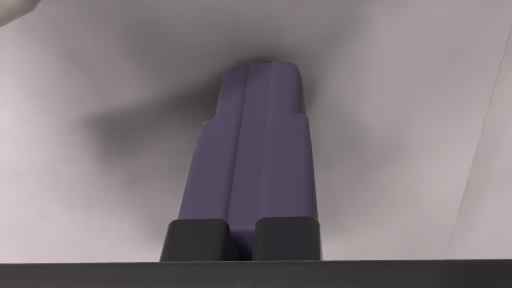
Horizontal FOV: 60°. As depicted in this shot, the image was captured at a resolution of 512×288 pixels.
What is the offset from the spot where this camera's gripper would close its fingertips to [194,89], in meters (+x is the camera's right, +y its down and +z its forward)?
(-0.021, -0.006, -0.010)

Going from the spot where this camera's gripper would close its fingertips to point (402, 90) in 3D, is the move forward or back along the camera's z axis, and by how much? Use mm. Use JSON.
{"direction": "forward", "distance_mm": 20}

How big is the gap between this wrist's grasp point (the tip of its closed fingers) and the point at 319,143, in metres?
0.029

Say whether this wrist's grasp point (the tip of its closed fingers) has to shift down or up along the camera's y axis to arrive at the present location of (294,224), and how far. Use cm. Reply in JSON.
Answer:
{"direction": "down", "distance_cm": 2.2}

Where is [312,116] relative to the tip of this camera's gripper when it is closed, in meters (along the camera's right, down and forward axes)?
(0.014, 0.000, 0.012)

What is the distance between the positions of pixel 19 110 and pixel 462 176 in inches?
7.07

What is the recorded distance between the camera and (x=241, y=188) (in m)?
0.088

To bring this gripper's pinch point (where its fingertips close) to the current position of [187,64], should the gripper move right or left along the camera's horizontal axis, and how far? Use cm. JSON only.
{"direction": "left", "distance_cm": 2.2}

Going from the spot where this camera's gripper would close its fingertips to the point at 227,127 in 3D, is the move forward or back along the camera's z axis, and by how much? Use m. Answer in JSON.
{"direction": "back", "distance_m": 0.031}

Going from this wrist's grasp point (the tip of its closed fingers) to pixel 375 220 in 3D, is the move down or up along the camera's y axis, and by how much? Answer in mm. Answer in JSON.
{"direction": "down", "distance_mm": 43}

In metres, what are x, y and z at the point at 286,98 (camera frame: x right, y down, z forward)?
(0.007, -0.011, 0.105)

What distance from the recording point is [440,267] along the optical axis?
6.3cm

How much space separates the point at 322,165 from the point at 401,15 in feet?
0.190

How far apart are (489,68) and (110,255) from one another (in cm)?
14.8

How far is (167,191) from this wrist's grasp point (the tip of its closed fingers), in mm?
41

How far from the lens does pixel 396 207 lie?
199 mm

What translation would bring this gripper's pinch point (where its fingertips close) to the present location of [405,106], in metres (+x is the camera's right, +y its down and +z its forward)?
(0.048, -0.005, 0.026)

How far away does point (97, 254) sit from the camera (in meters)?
0.149

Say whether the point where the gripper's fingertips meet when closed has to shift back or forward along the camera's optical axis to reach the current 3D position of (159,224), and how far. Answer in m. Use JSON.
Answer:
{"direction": "forward", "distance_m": 0.019}

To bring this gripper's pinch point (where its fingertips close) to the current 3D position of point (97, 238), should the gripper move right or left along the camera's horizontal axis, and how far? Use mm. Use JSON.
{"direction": "left", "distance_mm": 55}
